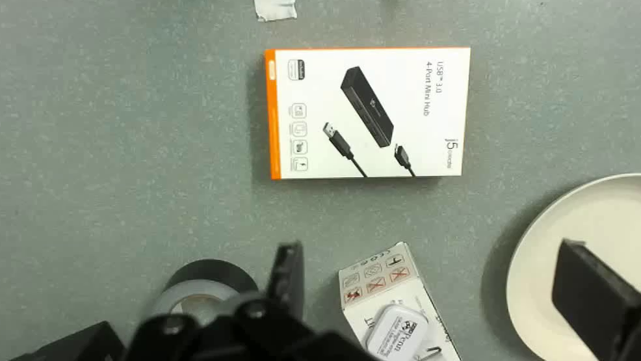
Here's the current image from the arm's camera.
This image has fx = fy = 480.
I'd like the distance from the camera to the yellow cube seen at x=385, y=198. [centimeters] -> yellow cube not found
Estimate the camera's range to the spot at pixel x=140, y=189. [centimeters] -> about 53.8 cm
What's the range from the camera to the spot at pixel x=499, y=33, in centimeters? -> about 49.1 cm
